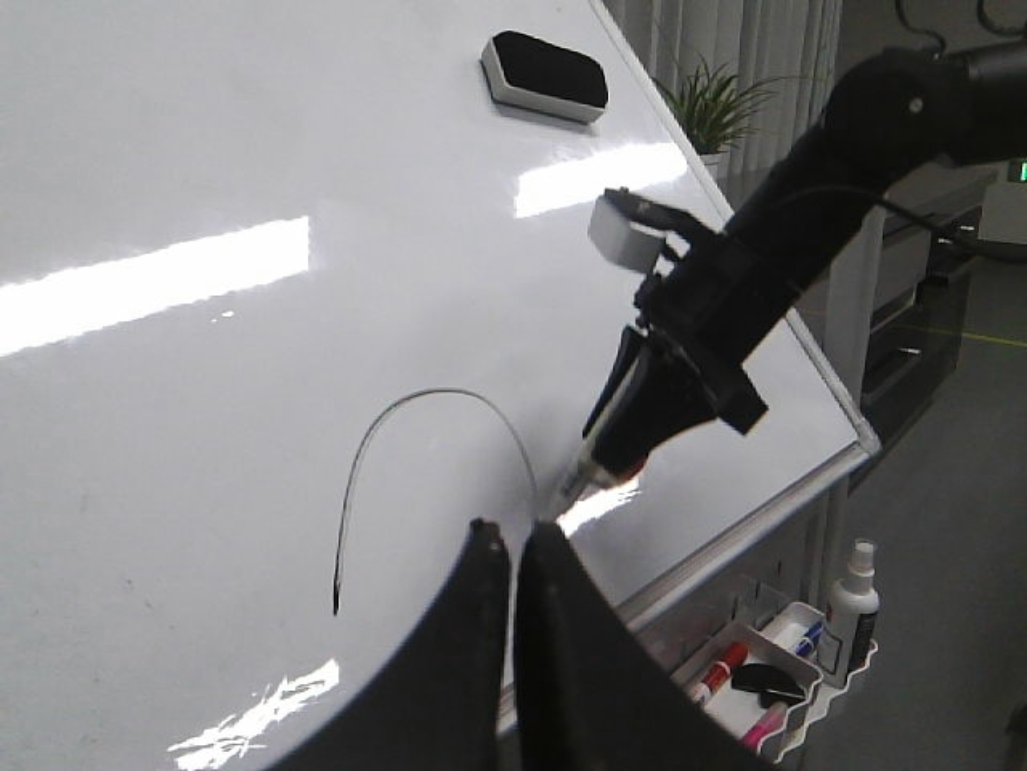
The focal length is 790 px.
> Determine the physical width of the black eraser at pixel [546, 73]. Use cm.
6.3 centimetres.
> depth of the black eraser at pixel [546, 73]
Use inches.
25.8 inches.
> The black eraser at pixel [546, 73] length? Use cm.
11.5 centimetres.
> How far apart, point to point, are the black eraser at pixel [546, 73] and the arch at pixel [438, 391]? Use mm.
314 millimetres.
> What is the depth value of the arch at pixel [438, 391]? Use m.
0.486 metres.
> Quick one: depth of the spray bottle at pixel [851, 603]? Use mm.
681 millimetres.
